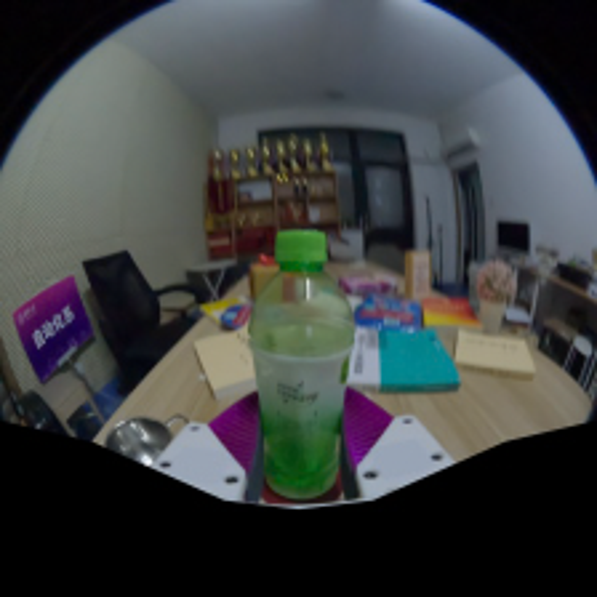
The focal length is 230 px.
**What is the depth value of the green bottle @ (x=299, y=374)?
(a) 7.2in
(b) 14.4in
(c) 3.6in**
(c)

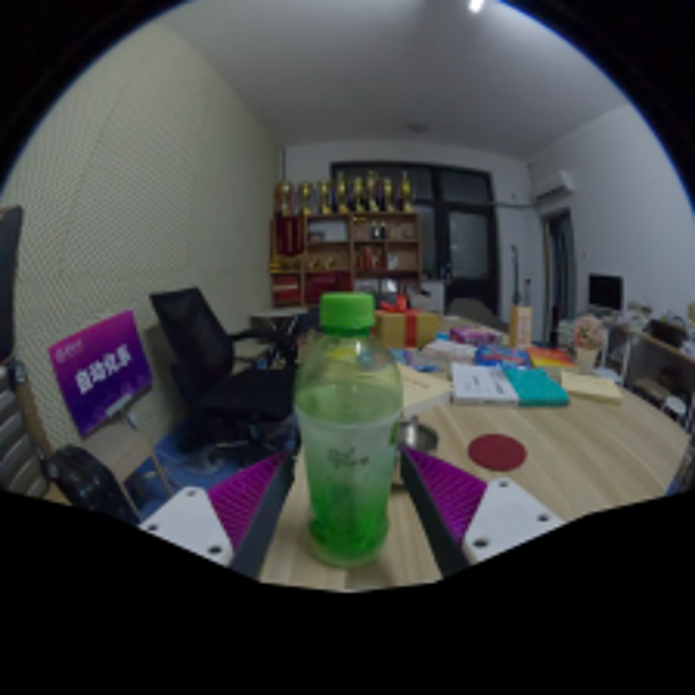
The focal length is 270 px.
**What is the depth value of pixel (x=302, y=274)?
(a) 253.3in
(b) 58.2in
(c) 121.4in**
(c)

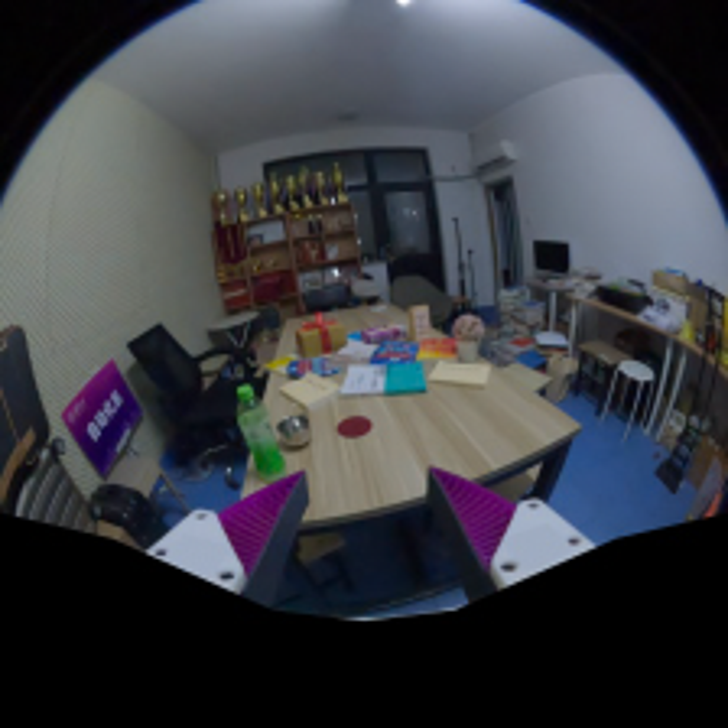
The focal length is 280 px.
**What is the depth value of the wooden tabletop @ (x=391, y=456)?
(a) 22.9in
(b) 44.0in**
(a)

